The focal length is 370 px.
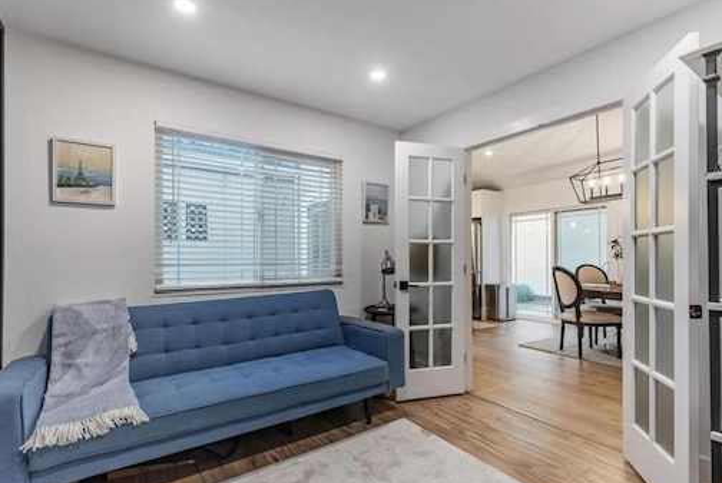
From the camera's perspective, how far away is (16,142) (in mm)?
2210

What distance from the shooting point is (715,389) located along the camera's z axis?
1.25 meters

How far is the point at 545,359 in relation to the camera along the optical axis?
164 inches

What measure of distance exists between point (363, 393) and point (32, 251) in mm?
2180

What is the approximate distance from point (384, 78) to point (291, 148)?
3.16ft

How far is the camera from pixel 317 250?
3.38 metres

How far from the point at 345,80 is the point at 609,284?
13.3 feet

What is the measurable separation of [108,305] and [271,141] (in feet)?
5.55

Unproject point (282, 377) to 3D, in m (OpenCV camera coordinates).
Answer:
(-0.47, 0.82, 2.22)

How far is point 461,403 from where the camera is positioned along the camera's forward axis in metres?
2.91

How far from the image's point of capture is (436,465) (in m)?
2.02

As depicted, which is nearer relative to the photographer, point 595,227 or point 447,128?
point 447,128

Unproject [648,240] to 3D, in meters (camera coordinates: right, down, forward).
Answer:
(1.47, 0.00, 1.88)

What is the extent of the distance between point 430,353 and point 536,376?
51.2 inches

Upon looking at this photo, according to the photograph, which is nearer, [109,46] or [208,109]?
[109,46]

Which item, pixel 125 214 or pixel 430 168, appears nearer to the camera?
pixel 125 214

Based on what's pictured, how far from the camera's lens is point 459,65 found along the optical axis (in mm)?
2634

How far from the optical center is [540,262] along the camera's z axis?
692 cm

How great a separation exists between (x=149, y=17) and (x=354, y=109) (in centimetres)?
169

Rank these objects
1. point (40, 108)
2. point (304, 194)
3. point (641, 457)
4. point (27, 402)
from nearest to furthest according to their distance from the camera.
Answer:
1. point (27, 402)
2. point (641, 457)
3. point (40, 108)
4. point (304, 194)

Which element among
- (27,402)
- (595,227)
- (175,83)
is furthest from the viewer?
(595,227)

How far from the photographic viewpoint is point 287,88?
298cm

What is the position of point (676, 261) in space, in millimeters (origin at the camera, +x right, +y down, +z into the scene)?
(1350, 89, 1566)
